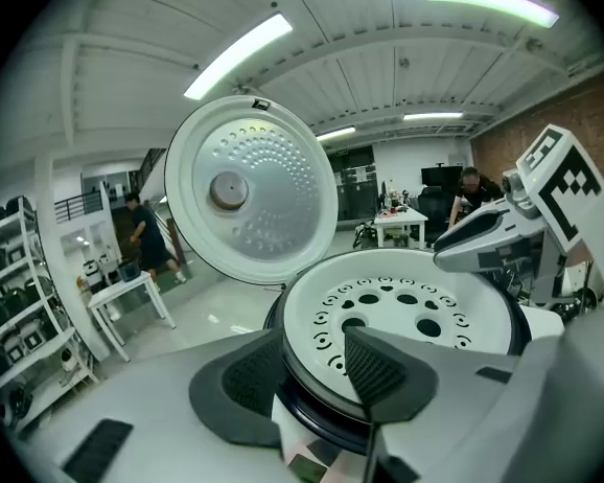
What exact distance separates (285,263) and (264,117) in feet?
0.71

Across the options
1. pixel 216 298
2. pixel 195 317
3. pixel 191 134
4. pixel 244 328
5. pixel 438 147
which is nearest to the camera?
pixel 191 134

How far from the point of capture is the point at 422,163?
3457 mm

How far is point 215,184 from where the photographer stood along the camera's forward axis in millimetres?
155

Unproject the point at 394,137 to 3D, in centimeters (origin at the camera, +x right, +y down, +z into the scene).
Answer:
(241.4, -285.5, 342.8)

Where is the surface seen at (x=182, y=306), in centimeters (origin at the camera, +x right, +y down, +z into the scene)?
(-190.4, 99.2, 206.5)

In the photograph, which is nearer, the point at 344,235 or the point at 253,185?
the point at 253,185

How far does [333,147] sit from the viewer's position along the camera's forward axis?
401.9cm

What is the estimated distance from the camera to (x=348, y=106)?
245.2 cm

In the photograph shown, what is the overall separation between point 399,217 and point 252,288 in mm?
2283

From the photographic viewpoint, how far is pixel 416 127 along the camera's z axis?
9.240ft

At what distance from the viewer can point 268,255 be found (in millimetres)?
203

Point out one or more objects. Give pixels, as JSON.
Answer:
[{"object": "coloured sticker", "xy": [315, 467]}]

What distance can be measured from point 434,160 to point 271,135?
5.24m

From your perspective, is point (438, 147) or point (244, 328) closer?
point (244, 328)

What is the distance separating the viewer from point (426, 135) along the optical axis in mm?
3061

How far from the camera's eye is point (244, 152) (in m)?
0.18

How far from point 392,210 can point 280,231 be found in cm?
226.1
